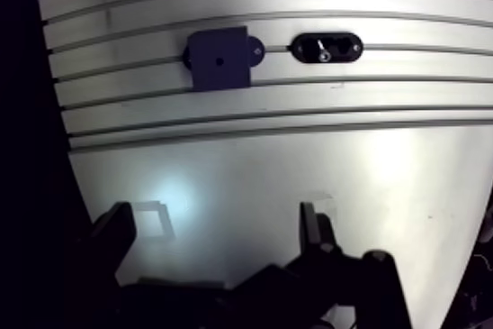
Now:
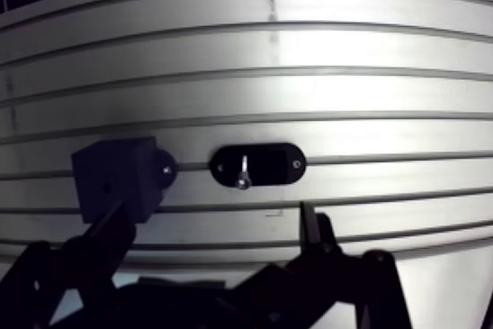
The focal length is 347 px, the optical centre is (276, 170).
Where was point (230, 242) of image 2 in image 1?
[303, 109]
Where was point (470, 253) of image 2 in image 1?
[480, 129]
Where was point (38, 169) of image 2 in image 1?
[133, 60]
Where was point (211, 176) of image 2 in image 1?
[292, 56]
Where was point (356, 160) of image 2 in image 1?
[397, 48]
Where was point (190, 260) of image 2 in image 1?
[269, 126]
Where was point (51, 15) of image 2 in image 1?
out of view
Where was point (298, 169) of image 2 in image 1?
[357, 51]
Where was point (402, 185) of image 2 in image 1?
[429, 69]
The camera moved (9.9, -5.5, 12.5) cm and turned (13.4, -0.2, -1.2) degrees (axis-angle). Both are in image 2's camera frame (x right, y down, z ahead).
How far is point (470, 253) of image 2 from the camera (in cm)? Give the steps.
Same point in image 1: (480, 129)
Lens distortion: too large to triangulate
Depth by eye ≈ 41.4 cm
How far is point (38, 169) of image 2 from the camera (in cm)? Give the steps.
Same point in image 1: (133, 60)
Lens distortion: too large to triangulate
Depth by eye ≈ 37.1 cm
